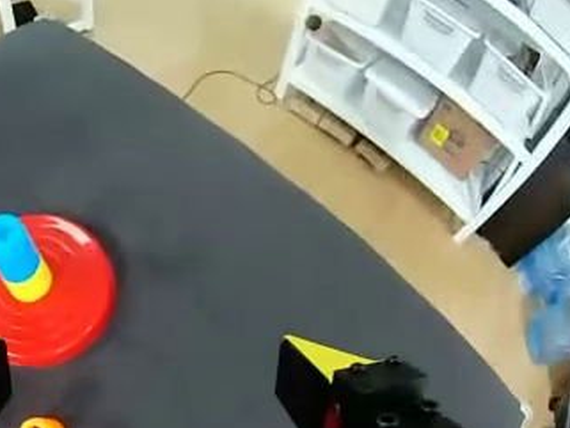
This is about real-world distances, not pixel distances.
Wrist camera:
Give me the direct distance from point (2,54) to point (105,112).
about 0.29 m

Which one is more distant from the lens: point (105,112) or point (435,153)?
point (435,153)

Measure how much further back point (421,103) is relative to point (439,320).
about 0.92 m

Based on this photo, what's the distance between point (435,153) and point (269,73)?
about 0.91 m

Point (377,126) and point (269,73): which one is nearer to the camera?
point (377,126)

Using depth, how far is point (377,126) from point (421,103)?
about 0.22 m

Need depth of point (2,54) from the camera.
about 0.50 m

